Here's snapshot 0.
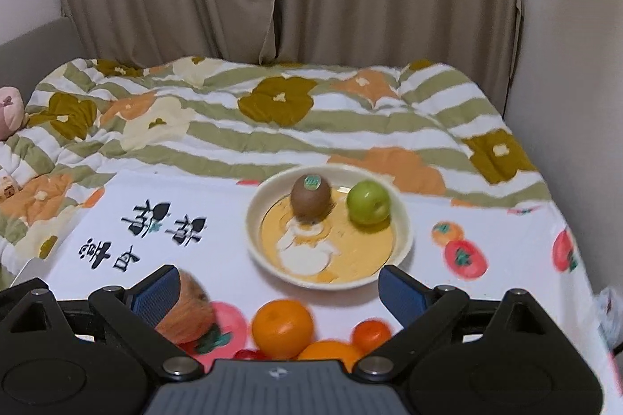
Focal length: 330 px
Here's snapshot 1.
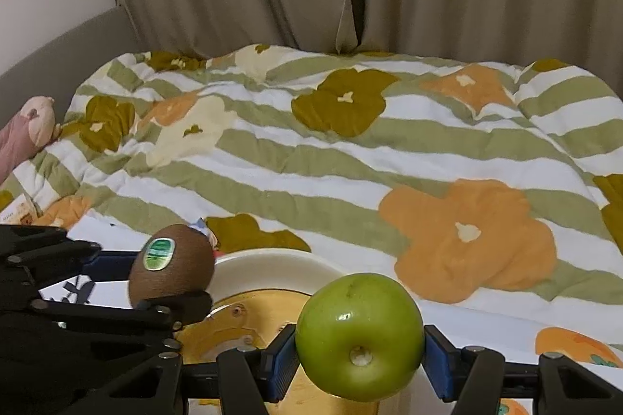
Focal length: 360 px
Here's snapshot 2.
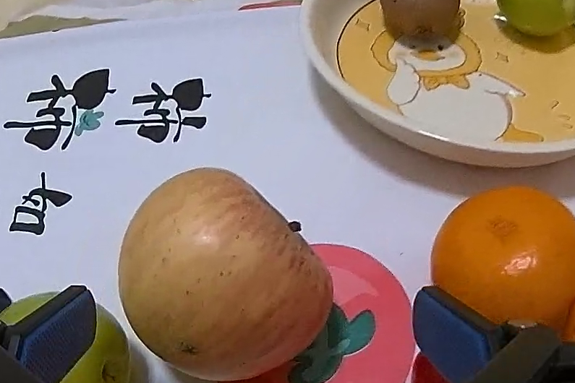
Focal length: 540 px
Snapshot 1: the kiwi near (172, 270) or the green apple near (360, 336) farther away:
The kiwi
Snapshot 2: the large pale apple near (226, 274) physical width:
0.069 m
